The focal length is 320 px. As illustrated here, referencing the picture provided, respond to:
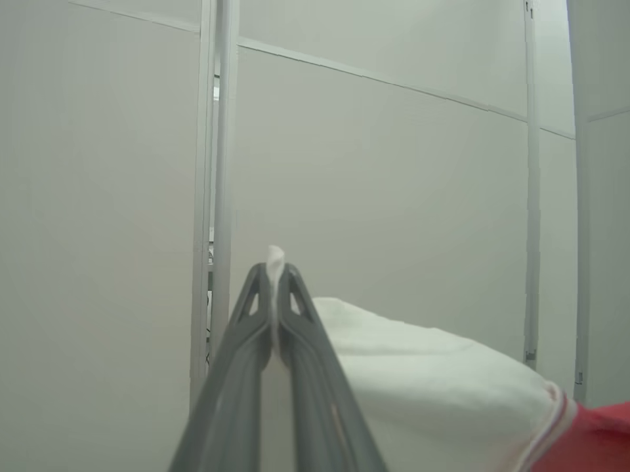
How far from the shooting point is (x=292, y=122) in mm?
717

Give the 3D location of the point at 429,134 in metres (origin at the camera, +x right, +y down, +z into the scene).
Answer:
(0.305, -0.275, 0.897)

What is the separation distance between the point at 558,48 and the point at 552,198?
498 millimetres

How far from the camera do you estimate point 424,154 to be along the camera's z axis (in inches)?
35.09

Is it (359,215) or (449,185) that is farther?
(449,185)

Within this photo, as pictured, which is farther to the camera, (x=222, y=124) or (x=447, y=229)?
(x=447, y=229)

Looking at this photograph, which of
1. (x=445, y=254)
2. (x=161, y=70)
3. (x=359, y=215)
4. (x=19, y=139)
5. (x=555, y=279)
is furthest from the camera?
(x=555, y=279)

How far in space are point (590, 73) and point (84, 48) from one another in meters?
1.310

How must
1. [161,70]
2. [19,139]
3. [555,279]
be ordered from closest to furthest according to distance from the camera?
[19,139], [161,70], [555,279]

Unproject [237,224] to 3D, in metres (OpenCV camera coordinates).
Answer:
(-0.164, -0.024, 0.670)

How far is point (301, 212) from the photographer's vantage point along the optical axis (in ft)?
2.417

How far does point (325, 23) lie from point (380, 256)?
22.48 inches

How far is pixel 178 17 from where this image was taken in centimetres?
60.0

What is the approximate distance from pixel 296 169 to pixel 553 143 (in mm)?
893

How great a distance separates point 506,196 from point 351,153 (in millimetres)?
561

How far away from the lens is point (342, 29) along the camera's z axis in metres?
0.758

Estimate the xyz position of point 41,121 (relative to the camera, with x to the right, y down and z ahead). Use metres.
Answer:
(-0.471, -0.199, 0.494)

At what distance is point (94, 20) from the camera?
1.750 feet

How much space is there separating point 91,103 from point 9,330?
1.360 ft

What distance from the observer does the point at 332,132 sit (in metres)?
0.764

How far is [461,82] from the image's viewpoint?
3.084 feet

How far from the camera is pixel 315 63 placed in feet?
2.403

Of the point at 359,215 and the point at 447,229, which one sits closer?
the point at 359,215
